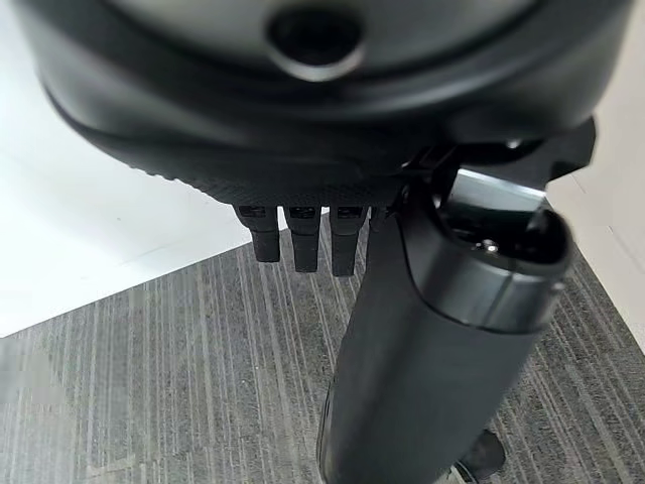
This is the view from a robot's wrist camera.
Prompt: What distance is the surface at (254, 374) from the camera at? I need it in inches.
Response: 22

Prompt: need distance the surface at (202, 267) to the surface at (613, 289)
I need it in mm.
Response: 737

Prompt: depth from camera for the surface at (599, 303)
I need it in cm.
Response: 48

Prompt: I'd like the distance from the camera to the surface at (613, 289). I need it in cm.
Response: 46

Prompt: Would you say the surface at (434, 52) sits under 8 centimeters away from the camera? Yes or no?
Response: yes

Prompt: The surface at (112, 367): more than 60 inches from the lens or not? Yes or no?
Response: no

